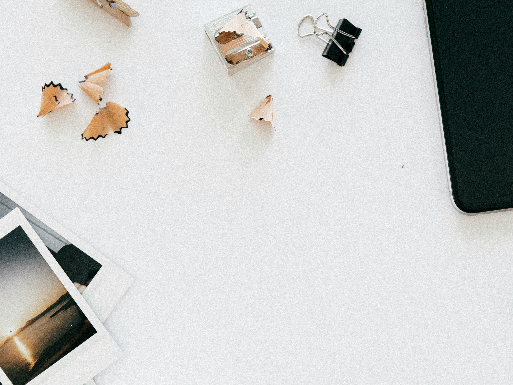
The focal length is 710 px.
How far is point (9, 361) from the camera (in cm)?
34.1
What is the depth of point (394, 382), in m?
0.338
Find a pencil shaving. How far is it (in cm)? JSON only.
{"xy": [241, 31], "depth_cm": 32.0}
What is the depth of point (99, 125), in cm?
33.5
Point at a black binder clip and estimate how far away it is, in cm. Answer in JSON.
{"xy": [330, 38], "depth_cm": 33.1}
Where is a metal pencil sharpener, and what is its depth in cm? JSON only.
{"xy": [239, 39], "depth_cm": 32.5}
